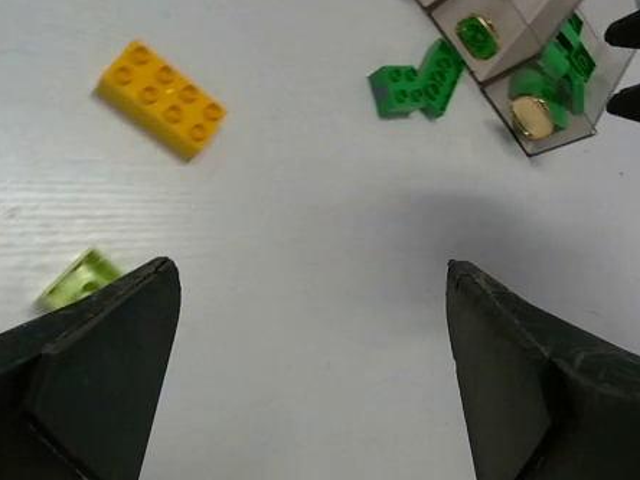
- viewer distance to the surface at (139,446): 4.9 inches
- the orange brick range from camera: 11.9 inches
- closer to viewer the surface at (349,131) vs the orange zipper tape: no orange zipper tape in view
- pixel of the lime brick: (81,278)
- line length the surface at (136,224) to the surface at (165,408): 3.8 inches
